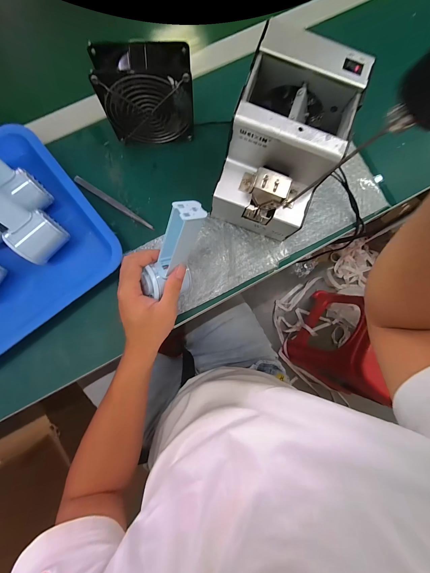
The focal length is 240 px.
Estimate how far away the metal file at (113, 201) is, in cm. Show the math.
Edges: (73, 177), (154, 229)
True span ≈ 14.8 cm
Span in the image = √((154 - 73)² + (229 - 177)²) = 96 px
Distance = focal length · true span / span in the image = 240 · 14.8 / 96 = 37.0 cm
